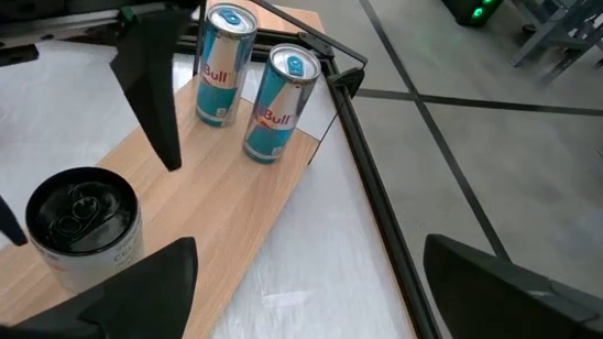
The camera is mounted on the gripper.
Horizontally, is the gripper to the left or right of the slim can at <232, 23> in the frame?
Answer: right
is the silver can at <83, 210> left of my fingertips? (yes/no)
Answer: yes
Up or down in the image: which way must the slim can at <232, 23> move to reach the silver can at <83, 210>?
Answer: down
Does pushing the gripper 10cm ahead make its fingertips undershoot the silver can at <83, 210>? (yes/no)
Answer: no
